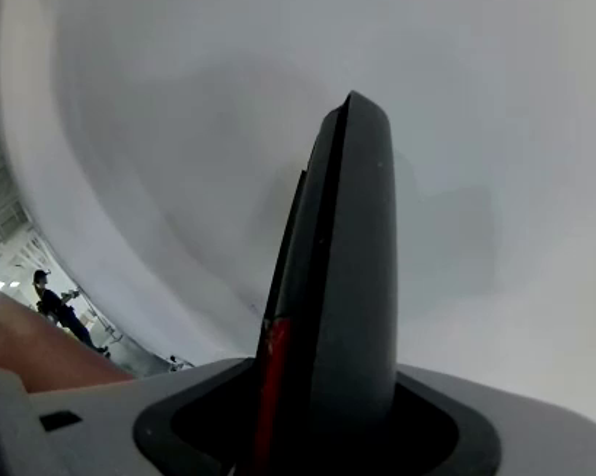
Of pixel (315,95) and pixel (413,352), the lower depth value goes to pixel (315,95).
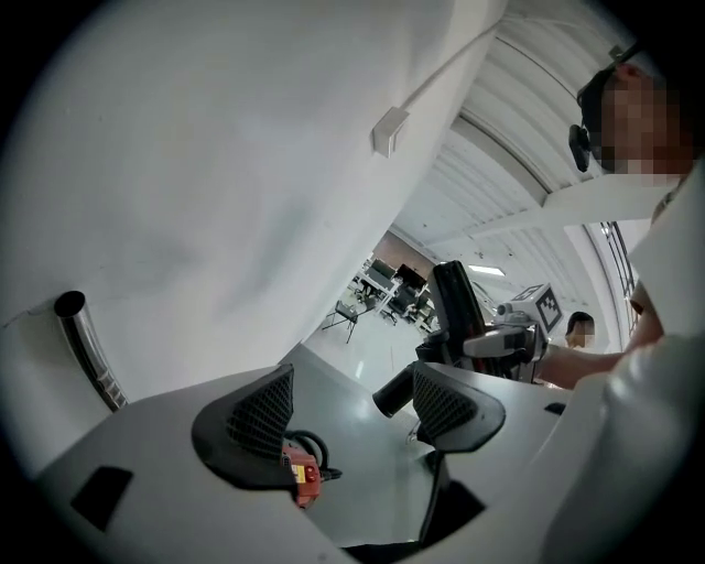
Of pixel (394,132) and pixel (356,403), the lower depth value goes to pixel (394,132).
